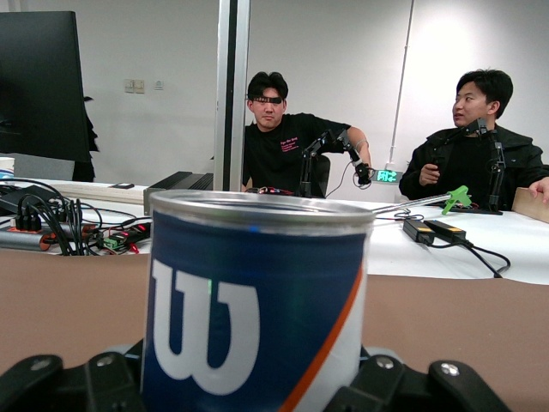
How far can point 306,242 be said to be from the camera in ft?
0.287

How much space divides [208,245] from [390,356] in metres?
0.076

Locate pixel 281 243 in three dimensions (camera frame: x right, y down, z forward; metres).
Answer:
(0.001, 0.009, 0.086)

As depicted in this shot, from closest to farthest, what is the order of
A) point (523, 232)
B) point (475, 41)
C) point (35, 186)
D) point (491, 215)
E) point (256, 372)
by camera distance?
point (256, 372), point (35, 186), point (523, 232), point (491, 215), point (475, 41)

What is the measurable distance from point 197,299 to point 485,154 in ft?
4.815

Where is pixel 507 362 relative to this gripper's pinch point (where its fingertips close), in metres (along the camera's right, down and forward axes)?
(0.268, 0.109, 0.204)

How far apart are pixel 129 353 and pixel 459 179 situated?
57.79 inches

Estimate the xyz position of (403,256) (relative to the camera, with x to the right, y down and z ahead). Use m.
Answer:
(0.267, 0.098, 0.701)

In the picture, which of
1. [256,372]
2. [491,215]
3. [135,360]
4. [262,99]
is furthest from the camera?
[262,99]

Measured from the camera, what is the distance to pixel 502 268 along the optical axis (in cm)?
65.0

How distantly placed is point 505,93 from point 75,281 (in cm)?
159.6

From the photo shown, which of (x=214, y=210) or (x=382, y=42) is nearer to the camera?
(x=214, y=210)

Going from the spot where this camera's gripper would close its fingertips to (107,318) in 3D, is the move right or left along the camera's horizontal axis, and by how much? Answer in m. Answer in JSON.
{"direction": "left", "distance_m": 0.191}

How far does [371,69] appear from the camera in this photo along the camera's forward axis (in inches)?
117.31

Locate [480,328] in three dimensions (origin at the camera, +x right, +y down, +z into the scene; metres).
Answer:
(0.268, 0.156, 0.434)

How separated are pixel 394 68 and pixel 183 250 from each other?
131.19 inches

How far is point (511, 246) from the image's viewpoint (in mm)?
808

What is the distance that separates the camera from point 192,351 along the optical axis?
0.293 ft

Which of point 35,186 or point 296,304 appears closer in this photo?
point 296,304

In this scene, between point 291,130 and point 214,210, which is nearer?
point 214,210

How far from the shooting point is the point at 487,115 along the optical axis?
4.489 ft

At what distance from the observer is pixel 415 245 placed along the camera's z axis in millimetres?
779

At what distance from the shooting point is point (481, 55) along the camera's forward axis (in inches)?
114.41

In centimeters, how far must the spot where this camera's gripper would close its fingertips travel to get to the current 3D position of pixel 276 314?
8.6

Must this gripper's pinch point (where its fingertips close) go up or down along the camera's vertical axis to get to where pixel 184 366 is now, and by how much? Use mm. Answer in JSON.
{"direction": "up", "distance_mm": 20}

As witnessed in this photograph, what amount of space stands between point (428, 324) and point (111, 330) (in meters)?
0.391

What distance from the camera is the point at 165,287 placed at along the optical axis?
3.72 inches
